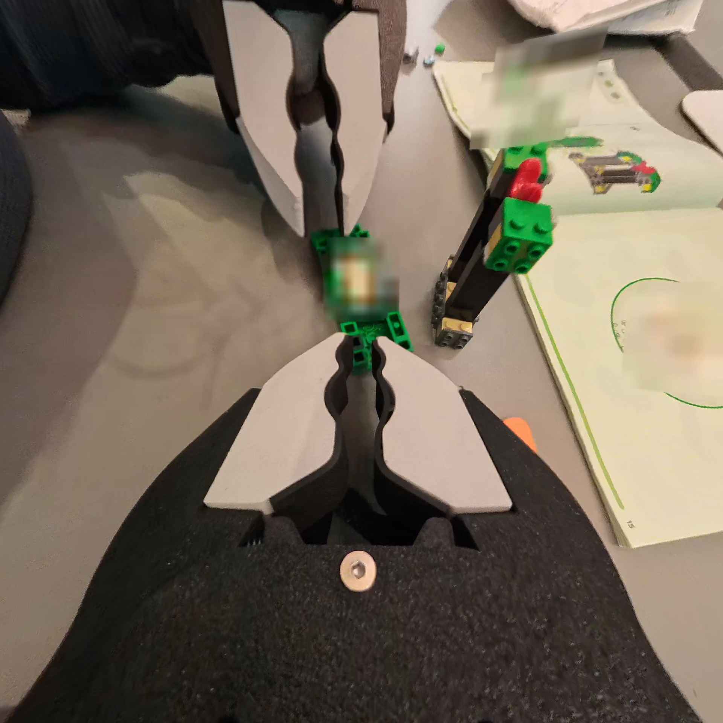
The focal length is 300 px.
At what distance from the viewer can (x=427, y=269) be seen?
0.192 metres

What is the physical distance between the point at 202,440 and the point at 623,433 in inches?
7.62

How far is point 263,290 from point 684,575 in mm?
247

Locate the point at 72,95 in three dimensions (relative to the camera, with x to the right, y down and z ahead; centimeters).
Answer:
(-20.6, -19.0, 21.6)

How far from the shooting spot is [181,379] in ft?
0.509

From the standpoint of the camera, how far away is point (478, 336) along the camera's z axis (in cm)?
17.6

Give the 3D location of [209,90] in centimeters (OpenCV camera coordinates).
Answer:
(-12.4, -21.9, 24.6)

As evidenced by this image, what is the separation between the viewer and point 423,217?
208mm

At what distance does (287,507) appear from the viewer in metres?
0.064

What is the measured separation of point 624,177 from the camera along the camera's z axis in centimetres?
20.8

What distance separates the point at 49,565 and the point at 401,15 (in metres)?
0.282

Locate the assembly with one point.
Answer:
(394, 328)

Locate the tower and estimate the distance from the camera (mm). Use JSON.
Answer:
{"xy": [489, 250], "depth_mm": 109}

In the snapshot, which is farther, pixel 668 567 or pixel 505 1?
pixel 505 1

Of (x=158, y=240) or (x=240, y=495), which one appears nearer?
(x=240, y=495)

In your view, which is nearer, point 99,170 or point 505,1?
point 99,170

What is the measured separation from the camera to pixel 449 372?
16.6cm

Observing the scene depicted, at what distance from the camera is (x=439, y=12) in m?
0.318

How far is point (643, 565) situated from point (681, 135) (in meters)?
0.348

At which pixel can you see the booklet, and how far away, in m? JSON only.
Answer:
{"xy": [626, 430], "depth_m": 0.157}
